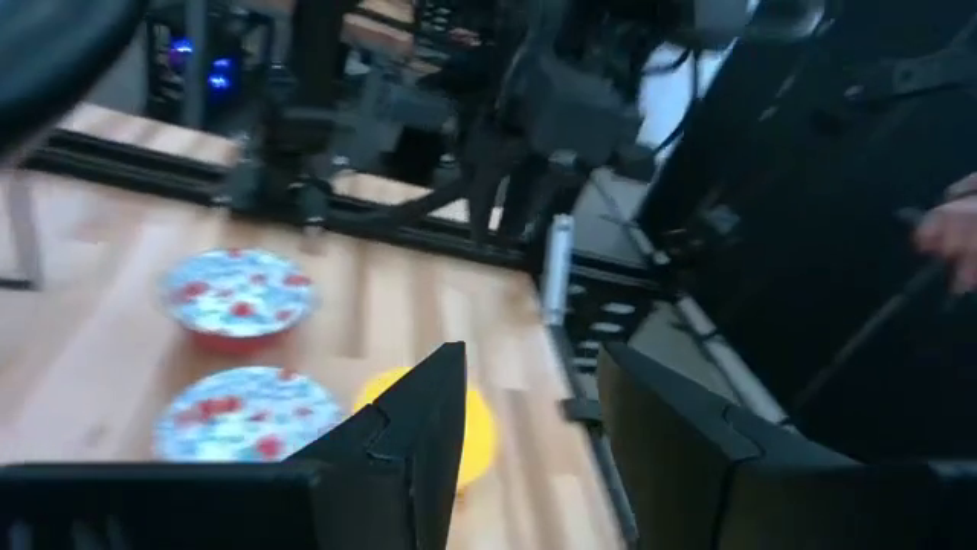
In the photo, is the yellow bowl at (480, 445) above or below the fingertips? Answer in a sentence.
The yellow bowl at (480, 445) appears below the fingertips in the photo.
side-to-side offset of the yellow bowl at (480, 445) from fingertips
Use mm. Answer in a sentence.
To be in line with the yellow bowl, the fingertips should slide 21 mm to the left.
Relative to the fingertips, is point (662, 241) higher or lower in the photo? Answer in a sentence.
Point (662, 241) is higher in the photo.
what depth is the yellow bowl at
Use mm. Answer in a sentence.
The yellow bowl has a depth from the camera of 423 mm.
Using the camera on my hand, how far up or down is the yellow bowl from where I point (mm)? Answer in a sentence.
Viewed through the wrist-mounted camera, the yellow bowl is displaced vertically from the gripper's boresight by 222 mm down.
